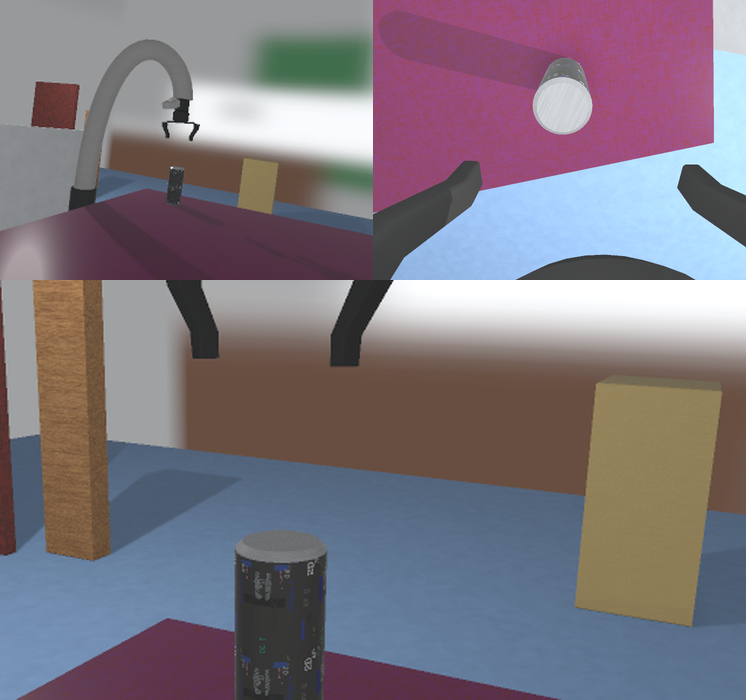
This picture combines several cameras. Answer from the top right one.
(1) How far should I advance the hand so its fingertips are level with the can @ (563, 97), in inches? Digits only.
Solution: 4.0
